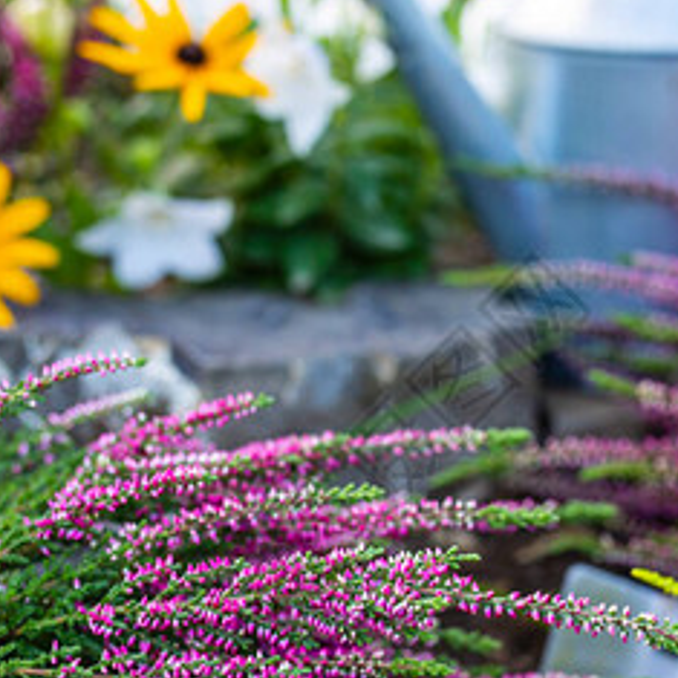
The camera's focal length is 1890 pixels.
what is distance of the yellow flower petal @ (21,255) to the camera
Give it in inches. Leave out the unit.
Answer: 29.3
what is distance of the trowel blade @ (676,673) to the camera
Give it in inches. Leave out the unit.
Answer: 25.0
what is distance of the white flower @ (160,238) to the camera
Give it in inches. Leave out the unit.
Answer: 31.6
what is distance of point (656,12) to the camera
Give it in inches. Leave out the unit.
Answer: 29.6
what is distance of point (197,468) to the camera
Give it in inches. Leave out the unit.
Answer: 21.0
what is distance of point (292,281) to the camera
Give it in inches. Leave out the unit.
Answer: 32.0
